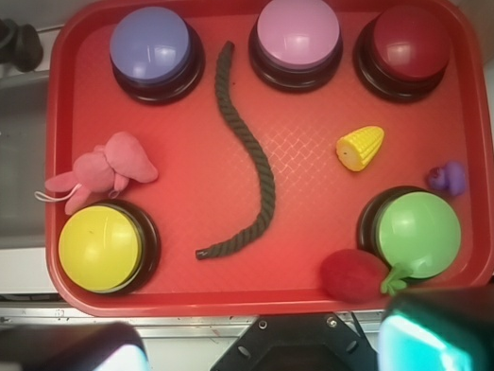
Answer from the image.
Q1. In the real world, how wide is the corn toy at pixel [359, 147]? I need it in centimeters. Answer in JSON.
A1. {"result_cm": 2.8}

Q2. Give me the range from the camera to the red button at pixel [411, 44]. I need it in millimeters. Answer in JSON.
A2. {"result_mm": 253}

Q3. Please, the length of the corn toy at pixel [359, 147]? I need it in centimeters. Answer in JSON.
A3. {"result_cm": 4.4}

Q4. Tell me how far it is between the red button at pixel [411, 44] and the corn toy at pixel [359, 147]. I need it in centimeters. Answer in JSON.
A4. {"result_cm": 10.2}

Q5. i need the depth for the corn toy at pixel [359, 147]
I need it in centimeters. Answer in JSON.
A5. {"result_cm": 25.4}

